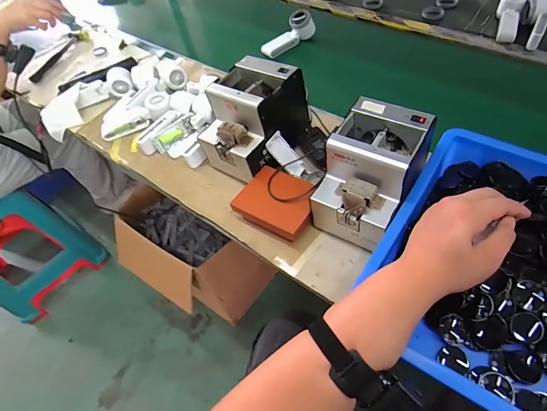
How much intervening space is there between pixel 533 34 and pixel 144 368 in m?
1.533

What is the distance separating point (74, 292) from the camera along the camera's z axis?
146.0 cm

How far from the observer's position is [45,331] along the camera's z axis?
1392 mm

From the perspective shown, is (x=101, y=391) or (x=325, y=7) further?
(x=101, y=391)

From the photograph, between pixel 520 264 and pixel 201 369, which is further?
pixel 201 369

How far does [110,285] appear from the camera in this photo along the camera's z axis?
4.615 feet

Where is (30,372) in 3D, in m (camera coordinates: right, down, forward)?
(-0.850, 0.590, 1.305)

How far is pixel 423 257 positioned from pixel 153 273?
895 millimetres

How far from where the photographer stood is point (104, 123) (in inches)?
32.46

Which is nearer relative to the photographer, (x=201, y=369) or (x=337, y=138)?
(x=337, y=138)

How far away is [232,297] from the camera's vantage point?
3.703 feet

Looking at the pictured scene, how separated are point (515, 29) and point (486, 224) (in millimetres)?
791

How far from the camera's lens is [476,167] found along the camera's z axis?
1.782ft

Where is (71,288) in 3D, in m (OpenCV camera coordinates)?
(-0.808, 0.333, 1.474)

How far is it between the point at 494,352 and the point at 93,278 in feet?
4.776

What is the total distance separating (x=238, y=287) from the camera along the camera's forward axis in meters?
1.115

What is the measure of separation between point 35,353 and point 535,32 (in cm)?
187.7

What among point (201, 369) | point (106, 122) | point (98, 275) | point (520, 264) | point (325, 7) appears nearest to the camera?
point (520, 264)

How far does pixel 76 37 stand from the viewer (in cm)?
114.0

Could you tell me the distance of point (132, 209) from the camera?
3.837ft

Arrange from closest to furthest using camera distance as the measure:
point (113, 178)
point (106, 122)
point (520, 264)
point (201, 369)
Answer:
point (520, 264), point (106, 122), point (201, 369), point (113, 178)

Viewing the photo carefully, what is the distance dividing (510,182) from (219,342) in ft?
3.486

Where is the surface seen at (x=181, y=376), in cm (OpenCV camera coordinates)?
(-30.7, 58.5, 120.9)
